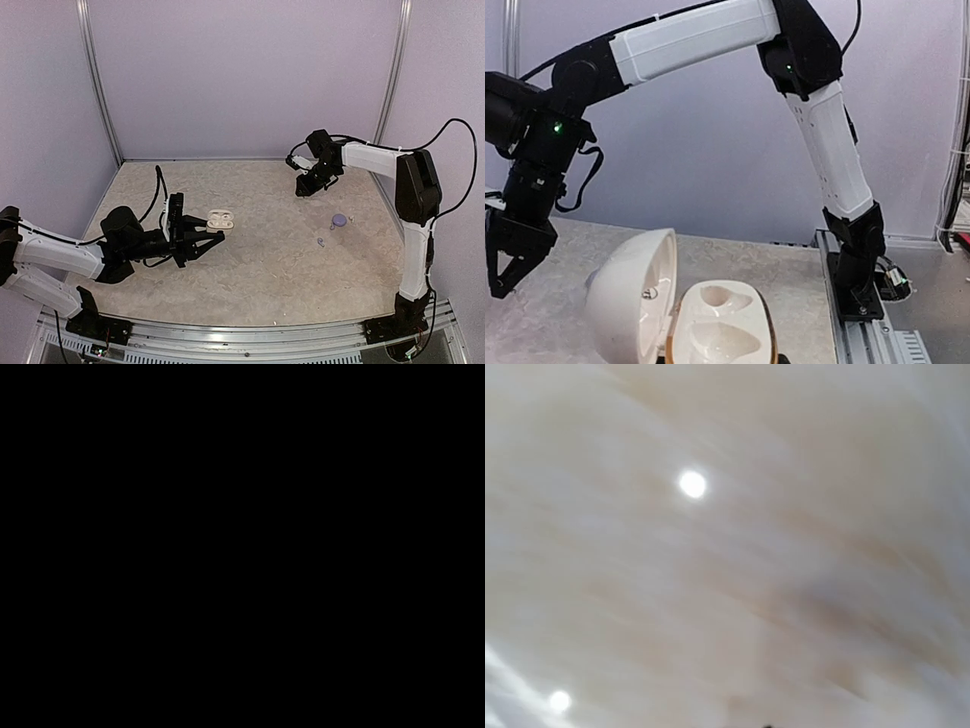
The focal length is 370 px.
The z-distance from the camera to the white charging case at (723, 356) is seven centimetres.
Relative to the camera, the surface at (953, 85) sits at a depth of sixty-five centimetres.
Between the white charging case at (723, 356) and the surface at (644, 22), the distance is thirty-five centimetres.
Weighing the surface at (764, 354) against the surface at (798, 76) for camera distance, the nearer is the surface at (764, 354).
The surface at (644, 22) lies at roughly thirty-five centimetres from the camera.
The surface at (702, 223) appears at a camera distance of eighty-one centimetres.
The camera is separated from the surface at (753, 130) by seventy-four centimetres.
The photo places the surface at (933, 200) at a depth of seventy-three centimetres.
